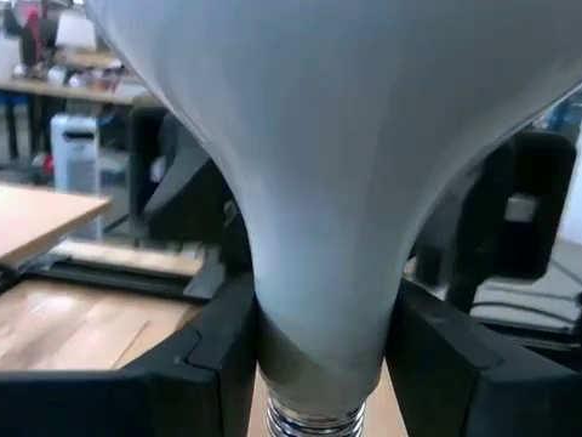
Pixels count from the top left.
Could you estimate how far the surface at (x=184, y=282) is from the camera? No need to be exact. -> ~27 inches
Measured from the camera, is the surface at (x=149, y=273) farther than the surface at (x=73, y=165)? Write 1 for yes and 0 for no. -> 0
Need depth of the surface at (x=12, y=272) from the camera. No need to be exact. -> ~25 inches
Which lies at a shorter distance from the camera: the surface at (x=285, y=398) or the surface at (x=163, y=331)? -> the surface at (x=285, y=398)
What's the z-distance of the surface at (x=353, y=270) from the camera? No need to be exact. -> ~3 inches
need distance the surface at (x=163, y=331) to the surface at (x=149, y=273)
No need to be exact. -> ~6 inches
